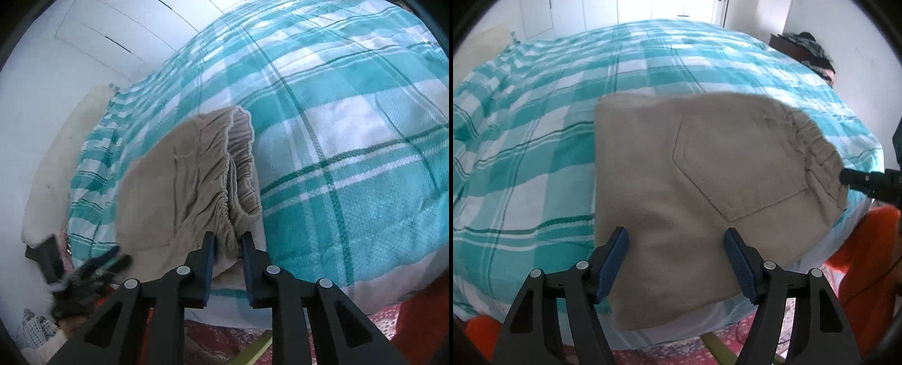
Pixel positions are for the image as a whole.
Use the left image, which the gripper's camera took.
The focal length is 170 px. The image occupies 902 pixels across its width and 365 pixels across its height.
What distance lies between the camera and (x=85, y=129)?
960mm

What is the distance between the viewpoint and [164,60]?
1619 mm

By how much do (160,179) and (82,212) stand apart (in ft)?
2.118

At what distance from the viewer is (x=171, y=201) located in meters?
0.188

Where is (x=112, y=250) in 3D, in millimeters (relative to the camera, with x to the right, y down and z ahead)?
(-213, 107, 254)

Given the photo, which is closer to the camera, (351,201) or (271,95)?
(351,201)

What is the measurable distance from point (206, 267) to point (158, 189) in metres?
0.152

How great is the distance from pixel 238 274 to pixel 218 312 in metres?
0.066

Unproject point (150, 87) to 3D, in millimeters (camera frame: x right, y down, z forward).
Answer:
(-548, -745, 966)

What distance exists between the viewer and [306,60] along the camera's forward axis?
19.4 centimetres

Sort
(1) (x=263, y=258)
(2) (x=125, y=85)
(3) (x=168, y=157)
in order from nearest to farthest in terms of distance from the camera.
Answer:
1. (1) (x=263, y=258)
2. (3) (x=168, y=157)
3. (2) (x=125, y=85)

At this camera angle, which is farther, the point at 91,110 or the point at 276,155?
the point at 91,110

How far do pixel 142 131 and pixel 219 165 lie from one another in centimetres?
57.1

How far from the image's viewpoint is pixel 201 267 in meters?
0.081

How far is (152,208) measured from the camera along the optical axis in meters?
0.206

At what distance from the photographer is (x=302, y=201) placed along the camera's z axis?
133 millimetres

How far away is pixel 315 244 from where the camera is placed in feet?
0.365

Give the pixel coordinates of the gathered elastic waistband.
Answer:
(232, 179)
